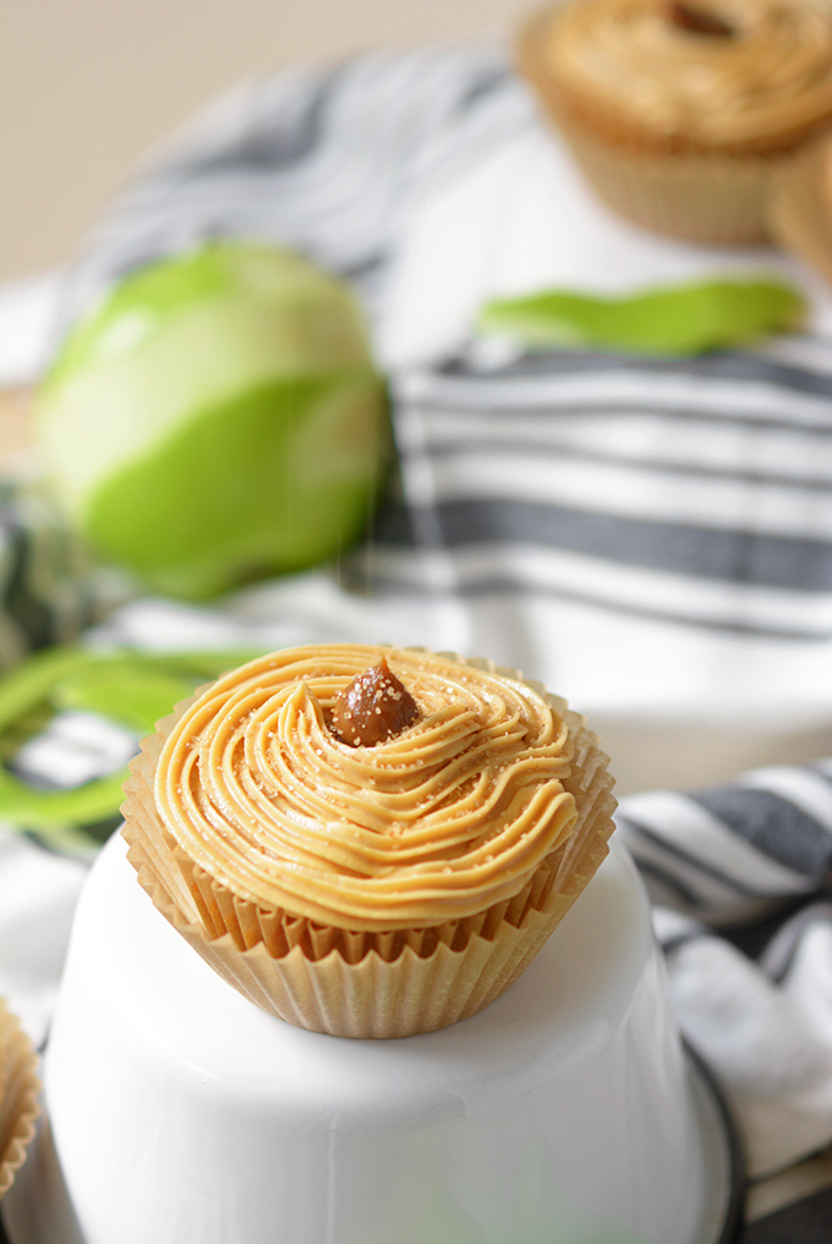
the cupcake seen at <370, 831> depth (from camera) ... 26.9 centimeters
the fluted cupcake wrapper seen at <355, 958> depth (from camera) ... 26.6 centimeters
the green apple depth (from camera) ... 44.5 centimeters
the point at <651, 1015> depth (from camera) ... 29.1 centimeters
the point at <222, 344> depth (from camera) ... 44.7 centimeters
